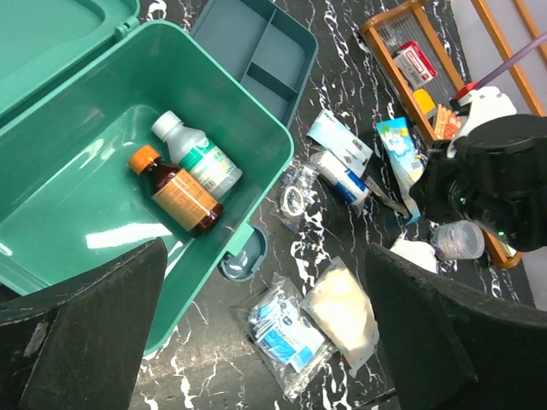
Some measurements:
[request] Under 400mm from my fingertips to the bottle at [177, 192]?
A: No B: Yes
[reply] B
